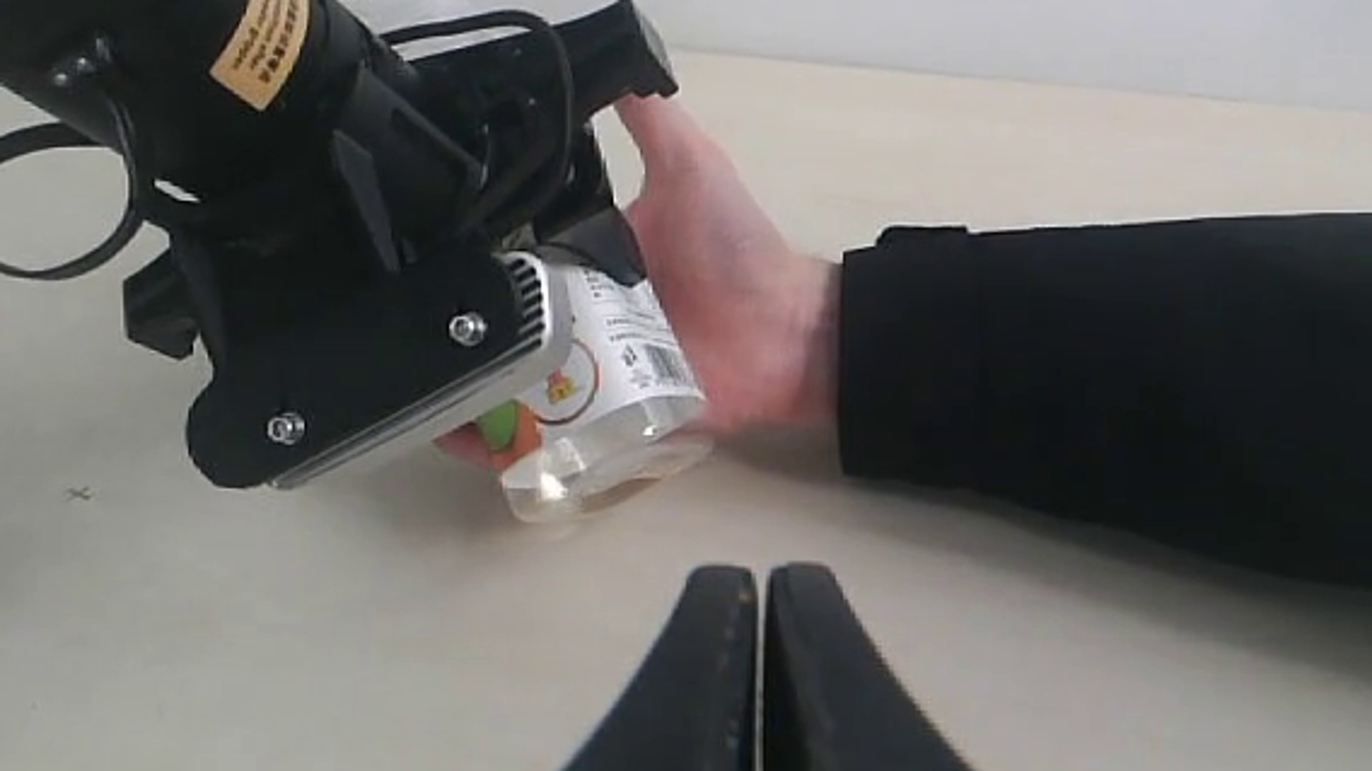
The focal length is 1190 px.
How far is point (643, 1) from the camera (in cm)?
68.8
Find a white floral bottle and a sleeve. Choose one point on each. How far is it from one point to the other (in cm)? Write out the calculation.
White floral bottle: pixel (602, 395), depth ≈ 31.6 cm
Sleeve: pixel (1194, 380), depth ≈ 35.6 cm
Gap across the image ≈ 17.1 cm
Depth gap = 35.6 - 31.6 = 4.0 cm
Straight-line distance = sqrt(gap across the image^2 + depth gap^2) = sqrt(17.1^2 + 4.0^2) = 17.6 cm
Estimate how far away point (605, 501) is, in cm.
42.6
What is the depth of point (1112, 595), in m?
0.397
